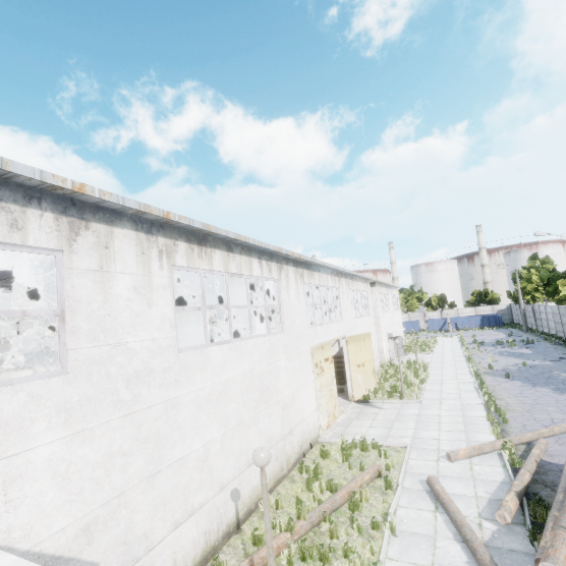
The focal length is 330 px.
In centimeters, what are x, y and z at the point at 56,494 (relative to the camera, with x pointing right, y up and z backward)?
(-347, -325, -502)

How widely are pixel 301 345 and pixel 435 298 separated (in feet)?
196

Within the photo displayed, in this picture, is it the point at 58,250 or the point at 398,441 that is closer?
the point at 58,250

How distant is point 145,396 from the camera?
666cm

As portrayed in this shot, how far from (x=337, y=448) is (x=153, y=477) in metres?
8.09

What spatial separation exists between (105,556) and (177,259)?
5817 mm

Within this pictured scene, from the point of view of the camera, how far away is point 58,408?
5230mm

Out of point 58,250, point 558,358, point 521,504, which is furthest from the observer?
point 558,358

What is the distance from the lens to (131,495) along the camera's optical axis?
6092 mm

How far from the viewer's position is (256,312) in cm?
3321

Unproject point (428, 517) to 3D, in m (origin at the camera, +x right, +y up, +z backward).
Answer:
(3.74, -6.05, -8.16)

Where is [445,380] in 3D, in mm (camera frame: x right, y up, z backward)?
(11367, -6837, -22339)

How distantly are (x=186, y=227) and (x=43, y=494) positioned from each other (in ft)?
18.9

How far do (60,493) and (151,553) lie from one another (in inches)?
97.3

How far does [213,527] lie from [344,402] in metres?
12.7

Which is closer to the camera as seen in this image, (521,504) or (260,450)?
(260,450)

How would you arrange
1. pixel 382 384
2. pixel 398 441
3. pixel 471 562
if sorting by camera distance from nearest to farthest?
pixel 471 562
pixel 398 441
pixel 382 384

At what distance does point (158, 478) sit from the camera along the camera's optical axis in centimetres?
665

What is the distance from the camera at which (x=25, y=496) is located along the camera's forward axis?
185 inches

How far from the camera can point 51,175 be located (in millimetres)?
5282

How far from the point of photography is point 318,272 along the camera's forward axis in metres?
16.9

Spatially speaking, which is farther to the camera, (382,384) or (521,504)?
(382,384)

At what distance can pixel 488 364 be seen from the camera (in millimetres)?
24210
